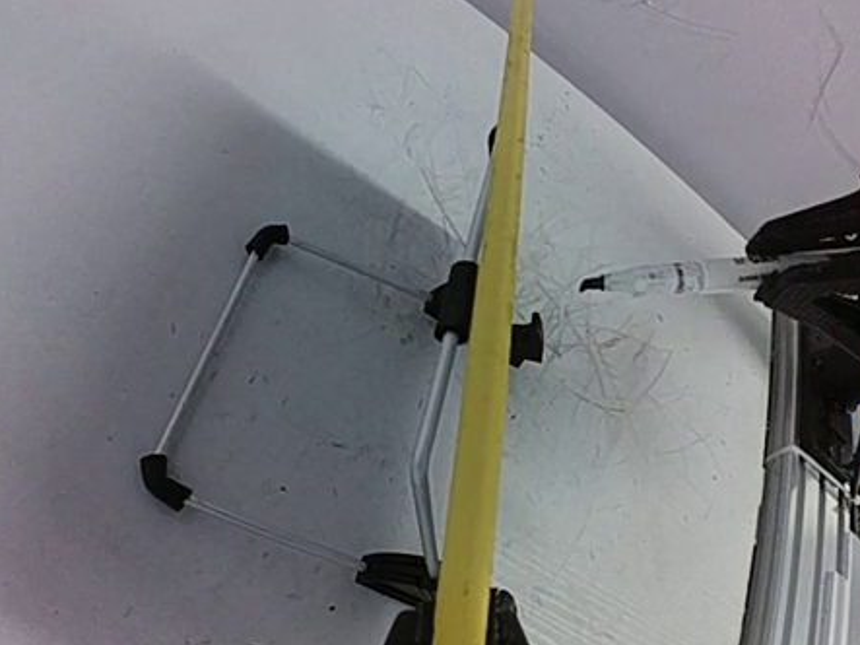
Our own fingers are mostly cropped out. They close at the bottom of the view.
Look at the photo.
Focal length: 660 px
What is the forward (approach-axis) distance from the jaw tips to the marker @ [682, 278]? Around 10.5 cm to go.
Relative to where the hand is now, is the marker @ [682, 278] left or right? Right for the marker @ [682, 278].
